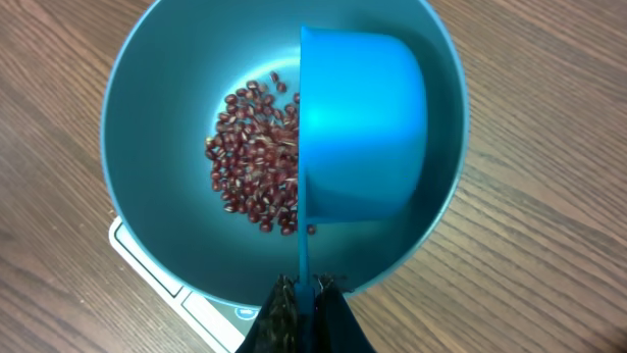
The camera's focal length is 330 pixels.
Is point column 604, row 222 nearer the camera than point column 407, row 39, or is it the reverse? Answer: point column 407, row 39
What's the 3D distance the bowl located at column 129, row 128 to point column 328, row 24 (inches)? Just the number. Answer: 4.8
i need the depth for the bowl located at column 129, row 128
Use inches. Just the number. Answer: 6.7
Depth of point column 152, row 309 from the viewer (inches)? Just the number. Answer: 9.9
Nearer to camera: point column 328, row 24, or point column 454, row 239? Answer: point column 328, row 24
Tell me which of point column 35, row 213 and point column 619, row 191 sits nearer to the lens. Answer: point column 619, row 191
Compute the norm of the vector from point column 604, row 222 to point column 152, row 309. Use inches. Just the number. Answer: 12.9
